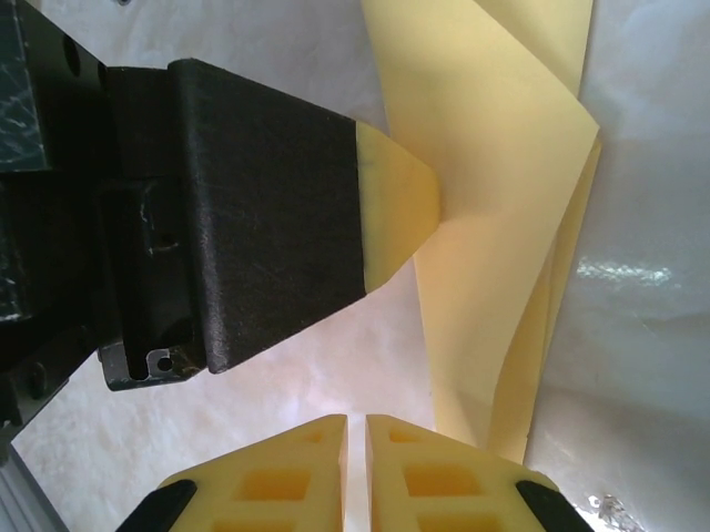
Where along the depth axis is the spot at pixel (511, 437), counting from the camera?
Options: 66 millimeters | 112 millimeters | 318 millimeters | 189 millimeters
112 millimeters
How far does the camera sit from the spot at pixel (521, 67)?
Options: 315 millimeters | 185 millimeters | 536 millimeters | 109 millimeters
109 millimeters
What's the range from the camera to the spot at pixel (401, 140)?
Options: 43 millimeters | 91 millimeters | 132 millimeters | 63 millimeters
132 millimeters
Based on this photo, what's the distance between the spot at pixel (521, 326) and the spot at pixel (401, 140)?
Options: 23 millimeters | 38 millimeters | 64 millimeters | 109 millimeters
64 millimeters
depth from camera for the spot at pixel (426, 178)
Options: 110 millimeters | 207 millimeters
110 millimeters
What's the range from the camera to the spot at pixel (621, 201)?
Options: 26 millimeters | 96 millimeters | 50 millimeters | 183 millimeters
96 millimeters
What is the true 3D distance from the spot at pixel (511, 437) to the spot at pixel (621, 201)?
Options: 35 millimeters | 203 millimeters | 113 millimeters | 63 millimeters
63 millimeters
